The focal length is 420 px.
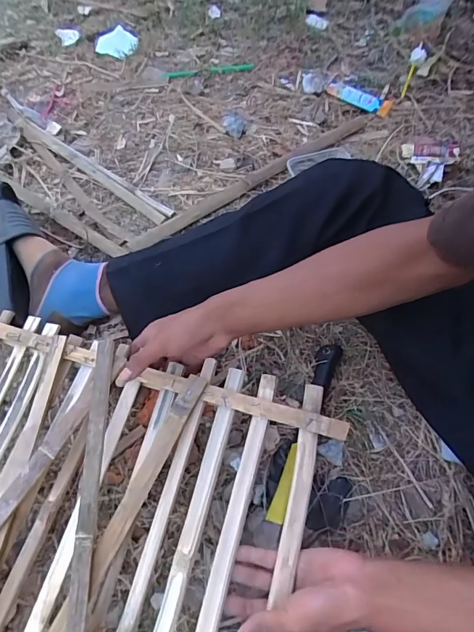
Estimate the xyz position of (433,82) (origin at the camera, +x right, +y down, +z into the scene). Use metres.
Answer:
(0.401, -0.478, 0.865)

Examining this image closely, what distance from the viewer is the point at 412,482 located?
1.655 ft

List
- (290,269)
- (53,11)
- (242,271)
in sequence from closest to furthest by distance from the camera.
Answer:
(290,269), (242,271), (53,11)

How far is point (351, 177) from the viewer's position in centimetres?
49.7

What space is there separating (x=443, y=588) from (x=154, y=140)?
2.718ft

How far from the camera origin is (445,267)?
1.242 ft

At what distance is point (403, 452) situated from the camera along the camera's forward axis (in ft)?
1.700

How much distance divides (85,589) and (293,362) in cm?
34.4

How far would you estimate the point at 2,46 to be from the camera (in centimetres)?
104.1

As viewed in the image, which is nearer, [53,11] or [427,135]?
[427,135]

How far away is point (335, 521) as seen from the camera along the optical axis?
0.489m

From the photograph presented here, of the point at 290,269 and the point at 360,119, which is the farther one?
the point at 360,119

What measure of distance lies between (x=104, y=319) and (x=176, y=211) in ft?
0.748

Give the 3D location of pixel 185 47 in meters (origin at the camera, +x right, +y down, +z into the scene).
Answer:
(-0.121, -0.636, 1.003)

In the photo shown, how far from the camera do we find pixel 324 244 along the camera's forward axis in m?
0.499

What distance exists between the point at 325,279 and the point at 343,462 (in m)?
0.235

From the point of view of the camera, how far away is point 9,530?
1.454 feet

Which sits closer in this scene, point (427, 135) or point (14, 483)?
point (14, 483)

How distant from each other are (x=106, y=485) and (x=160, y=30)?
1064 mm

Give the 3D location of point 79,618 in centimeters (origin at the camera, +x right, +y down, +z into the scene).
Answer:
(-14.3, 27.4, 38.4)

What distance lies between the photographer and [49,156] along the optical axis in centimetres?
84.4

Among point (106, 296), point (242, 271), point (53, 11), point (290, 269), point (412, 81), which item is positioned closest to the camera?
point (290, 269)

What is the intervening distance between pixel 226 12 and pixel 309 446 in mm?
1100
